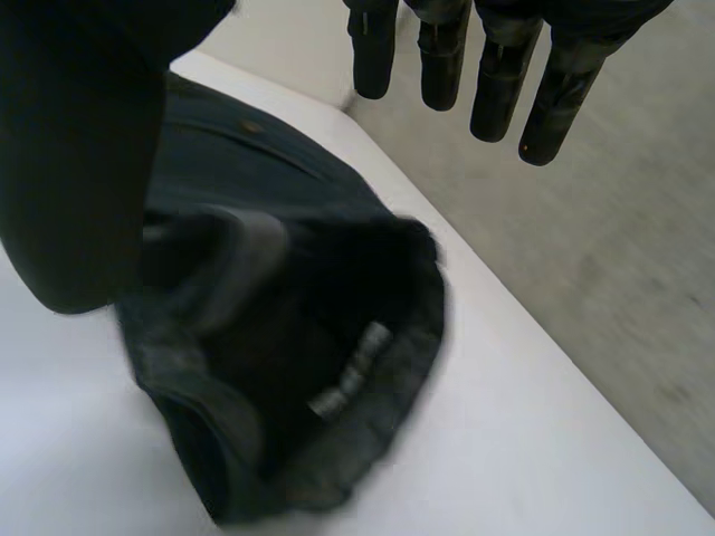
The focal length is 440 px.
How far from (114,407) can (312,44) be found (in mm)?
767

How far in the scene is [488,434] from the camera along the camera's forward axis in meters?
0.376

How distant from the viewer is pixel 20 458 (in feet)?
0.588

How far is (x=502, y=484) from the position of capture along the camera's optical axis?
337 mm

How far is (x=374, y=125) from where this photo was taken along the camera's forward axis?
91.1 centimetres

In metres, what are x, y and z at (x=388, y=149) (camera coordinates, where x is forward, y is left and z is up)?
(0.884, -0.069, 0.232)

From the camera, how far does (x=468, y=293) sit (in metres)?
0.594

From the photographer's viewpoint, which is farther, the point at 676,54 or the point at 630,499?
the point at 676,54

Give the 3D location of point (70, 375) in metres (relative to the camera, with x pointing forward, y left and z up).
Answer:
(0.215, 0.139, -0.055)

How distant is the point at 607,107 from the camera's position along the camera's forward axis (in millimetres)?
615

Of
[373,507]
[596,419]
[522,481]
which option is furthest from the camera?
[596,419]

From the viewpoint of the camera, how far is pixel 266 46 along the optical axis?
0.770 metres

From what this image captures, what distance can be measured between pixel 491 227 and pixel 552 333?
193 mm

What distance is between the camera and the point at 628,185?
0.594 meters

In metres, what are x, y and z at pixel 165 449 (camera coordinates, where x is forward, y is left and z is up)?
(0.214, 0.092, -0.091)

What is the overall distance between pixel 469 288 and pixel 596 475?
264 mm

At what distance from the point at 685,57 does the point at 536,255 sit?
31.1cm

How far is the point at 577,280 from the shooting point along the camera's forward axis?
63.4cm

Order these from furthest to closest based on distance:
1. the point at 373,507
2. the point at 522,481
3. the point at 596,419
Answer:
the point at 596,419 → the point at 522,481 → the point at 373,507

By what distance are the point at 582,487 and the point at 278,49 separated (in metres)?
0.786

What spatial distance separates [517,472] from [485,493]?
0.055 m

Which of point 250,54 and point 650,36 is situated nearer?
point 650,36

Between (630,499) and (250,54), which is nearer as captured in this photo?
(630,499)
